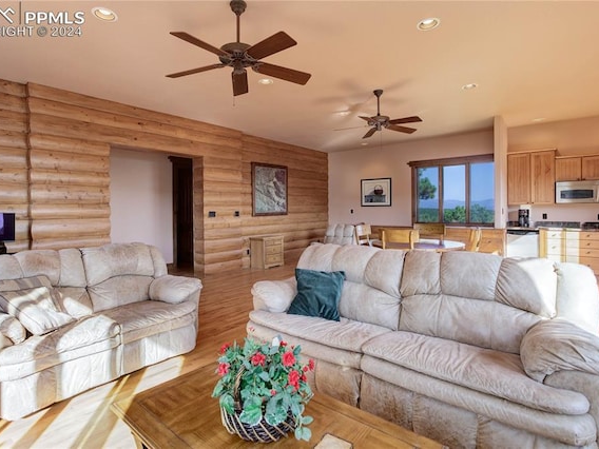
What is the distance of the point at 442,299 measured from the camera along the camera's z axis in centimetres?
245

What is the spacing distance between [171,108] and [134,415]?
4.99 metres

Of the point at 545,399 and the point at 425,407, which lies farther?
the point at 425,407

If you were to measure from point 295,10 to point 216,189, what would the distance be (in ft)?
14.1

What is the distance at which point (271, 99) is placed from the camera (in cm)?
519

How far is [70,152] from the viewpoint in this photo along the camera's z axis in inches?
183

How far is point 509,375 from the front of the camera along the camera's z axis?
175 cm

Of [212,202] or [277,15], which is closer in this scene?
[277,15]

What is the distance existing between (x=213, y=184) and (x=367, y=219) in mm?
4600

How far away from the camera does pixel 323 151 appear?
988 centimetres

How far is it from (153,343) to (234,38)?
2993mm

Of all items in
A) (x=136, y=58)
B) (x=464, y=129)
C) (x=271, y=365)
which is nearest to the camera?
(x=271, y=365)

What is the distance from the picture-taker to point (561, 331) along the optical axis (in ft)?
5.92

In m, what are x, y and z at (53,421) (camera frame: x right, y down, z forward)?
(-1.59, 1.27, 2.15)

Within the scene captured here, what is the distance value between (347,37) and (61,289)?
11.5 feet

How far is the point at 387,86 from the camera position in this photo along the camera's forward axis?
15.5ft

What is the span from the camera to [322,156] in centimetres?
997

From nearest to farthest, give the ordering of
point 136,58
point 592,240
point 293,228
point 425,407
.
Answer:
point 425,407
point 136,58
point 592,240
point 293,228

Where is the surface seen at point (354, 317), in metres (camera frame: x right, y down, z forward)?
(0.45, 0.76, 2.77)

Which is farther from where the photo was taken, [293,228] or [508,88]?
[293,228]

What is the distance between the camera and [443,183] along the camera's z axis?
8.20 metres

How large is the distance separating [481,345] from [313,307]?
1.20 metres

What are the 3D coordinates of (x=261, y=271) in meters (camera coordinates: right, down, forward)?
(-0.81, 0.98, 7.11)
